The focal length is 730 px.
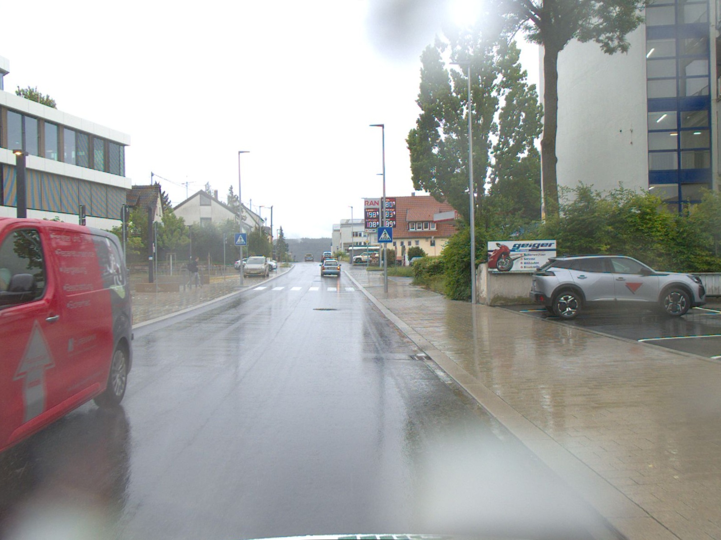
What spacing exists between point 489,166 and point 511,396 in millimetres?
31407

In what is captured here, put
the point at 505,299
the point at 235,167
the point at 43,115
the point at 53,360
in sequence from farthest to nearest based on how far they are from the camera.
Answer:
the point at 43,115, the point at 235,167, the point at 505,299, the point at 53,360

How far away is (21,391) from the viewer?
5192mm

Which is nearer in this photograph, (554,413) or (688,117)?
(554,413)

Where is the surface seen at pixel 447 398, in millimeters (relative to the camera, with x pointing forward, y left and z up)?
(8598, -1028, -1445)

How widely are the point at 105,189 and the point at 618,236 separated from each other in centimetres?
5723

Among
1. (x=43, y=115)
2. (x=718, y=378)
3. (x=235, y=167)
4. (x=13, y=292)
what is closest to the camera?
(x=13, y=292)

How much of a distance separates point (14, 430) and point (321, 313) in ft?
101

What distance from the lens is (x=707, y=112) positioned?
3189 centimetres

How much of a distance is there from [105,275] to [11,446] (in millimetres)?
2498

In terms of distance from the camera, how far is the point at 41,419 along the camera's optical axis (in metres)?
5.59

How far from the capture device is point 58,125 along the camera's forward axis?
62694 mm

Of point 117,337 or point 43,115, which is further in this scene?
point 43,115

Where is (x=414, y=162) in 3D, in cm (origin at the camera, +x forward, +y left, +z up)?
(3703, -274, 524)

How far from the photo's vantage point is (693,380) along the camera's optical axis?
8924mm

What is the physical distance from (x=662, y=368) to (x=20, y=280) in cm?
804

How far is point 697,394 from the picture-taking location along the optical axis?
8033 millimetres

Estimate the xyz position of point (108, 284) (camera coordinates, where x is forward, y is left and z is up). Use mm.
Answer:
(7291, 2524, -138)

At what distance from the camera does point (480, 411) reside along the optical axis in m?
7.79

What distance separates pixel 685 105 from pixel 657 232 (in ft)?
35.5

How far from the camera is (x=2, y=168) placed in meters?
55.7

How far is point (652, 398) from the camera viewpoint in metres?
8.00

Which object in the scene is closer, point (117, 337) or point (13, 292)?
point (13, 292)
